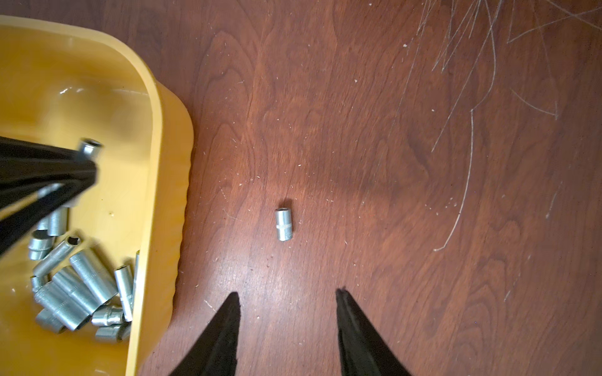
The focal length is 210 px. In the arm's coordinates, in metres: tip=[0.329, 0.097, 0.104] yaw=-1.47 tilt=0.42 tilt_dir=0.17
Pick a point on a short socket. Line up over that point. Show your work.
Short socket: at (283, 225)
Where the gripper would land: (296, 241)
Gap right in the picture ≈ -0.012 m
Gap up in the picture ≈ 0.015 m
Picture right, in the arm's axes = (cos(yaw), sin(yaw)) = (cos(-1.47), sin(-1.47)) = (0.101, -0.995)
Picture up, in the arm's axes = (-sin(yaw), cos(yaw)) = (0.995, 0.101)
Move = gap right * picture right + gap up * picture up = -0.012 * (0.101, -0.995) + 0.015 * (0.995, 0.101) = (0.014, 0.013) m
Target = tip + move = (0.329, 0.097) + (0.014, 0.013) = (0.343, 0.110) m
Length of the move = sqrt(0.014^2 + 0.013^2) = 0.019 m
Lined up to begin with (within 0.02 m)? 0.019 < 0.02, so yes
